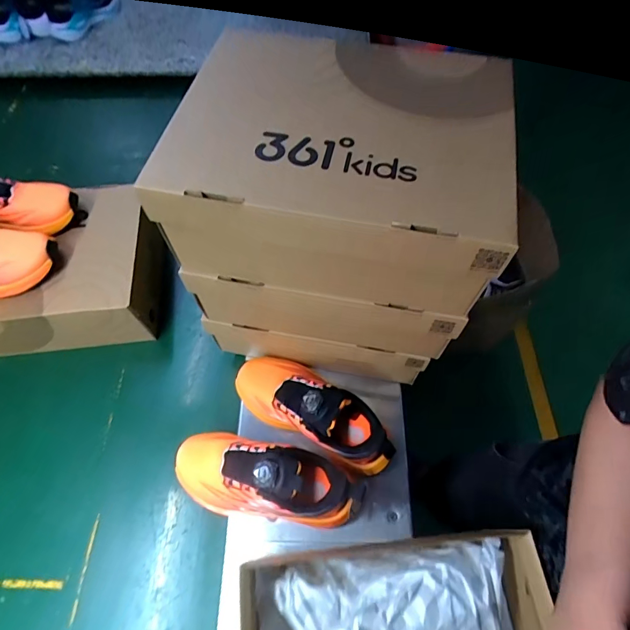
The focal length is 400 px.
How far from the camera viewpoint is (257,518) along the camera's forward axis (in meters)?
0.511

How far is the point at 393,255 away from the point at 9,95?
107.8cm

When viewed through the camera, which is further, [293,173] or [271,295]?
[271,295]

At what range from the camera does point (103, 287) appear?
58.4 cm

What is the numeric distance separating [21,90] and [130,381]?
791mm

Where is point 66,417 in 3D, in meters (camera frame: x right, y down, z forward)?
(-0.370, 0.152, 0.603)

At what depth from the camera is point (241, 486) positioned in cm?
46.8

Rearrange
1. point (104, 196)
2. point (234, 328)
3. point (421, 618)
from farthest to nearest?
point (104, 196) > point (234, 328) > point (421, 618)

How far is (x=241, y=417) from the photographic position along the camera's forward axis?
1.921ft

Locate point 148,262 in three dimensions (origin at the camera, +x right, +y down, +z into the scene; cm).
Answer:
(-25.2, -7.9, 61.4)

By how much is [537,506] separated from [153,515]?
472 millimetres

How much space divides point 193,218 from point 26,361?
50.1 cm

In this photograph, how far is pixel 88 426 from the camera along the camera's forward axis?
23.67 inches

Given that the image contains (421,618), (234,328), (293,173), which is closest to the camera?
(293,173)

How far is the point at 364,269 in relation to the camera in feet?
1.146

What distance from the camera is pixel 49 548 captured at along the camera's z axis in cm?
52.5

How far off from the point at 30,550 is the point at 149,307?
35.4 centimetres

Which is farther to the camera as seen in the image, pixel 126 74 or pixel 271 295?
pixel 126 74

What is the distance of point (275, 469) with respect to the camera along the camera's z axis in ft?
1.452

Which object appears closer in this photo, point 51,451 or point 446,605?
point 446,605

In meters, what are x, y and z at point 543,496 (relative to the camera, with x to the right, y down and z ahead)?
(0.239, 0.190, 0.423)

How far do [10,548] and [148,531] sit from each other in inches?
6.83

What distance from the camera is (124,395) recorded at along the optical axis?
629mm
